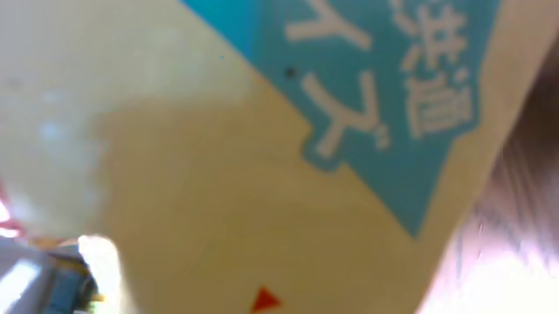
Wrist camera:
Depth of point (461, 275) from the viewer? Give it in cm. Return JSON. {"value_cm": 26.6}
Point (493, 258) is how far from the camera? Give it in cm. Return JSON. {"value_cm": 24.3}
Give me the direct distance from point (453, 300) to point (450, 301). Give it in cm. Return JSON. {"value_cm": 0.5}
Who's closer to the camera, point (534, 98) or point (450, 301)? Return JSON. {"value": "point (534, 98)"}
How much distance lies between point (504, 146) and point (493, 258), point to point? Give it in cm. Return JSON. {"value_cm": 9.9}
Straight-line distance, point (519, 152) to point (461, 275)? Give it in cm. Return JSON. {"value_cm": 12.4}
